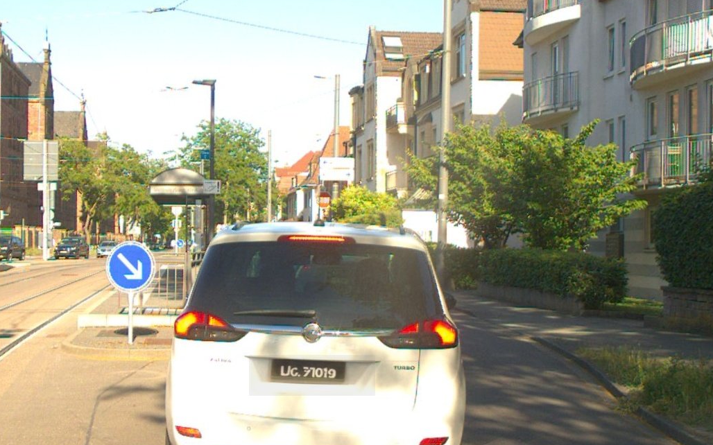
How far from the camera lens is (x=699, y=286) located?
18577 mm

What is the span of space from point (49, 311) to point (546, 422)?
15439 mm

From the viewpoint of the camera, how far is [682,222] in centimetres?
1882

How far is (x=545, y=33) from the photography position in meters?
38.9

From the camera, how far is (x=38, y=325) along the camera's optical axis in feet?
64.2

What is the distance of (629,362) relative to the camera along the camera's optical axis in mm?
13822

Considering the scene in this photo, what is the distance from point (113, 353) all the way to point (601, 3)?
982 inches

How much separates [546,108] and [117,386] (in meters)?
27.8

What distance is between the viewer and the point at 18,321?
800 inches

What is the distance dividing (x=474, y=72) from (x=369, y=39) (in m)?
20.5

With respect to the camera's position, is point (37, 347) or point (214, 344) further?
point (37, 347)

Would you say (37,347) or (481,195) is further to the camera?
(481,195)

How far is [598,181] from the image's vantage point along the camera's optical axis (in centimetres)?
2898

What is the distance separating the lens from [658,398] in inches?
437

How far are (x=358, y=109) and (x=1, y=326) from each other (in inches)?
2260

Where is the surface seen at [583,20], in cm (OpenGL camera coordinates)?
(706, 602, -3581)

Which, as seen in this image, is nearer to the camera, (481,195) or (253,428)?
(253,428)

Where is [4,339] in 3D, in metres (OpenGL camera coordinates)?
(-5.38, -1.71, -16.75)

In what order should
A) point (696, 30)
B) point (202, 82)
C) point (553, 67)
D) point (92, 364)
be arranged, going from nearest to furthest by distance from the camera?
point (92, 364) → point (202, 82) → point (696, 30) → point (553, 67)

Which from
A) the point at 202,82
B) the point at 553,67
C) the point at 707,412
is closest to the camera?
the point at 707,412

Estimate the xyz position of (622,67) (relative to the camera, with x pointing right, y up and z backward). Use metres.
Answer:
(7.91, 4.41, -34.29)

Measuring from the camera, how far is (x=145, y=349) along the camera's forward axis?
47.5 feet

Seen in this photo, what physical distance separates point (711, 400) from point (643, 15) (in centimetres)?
2240
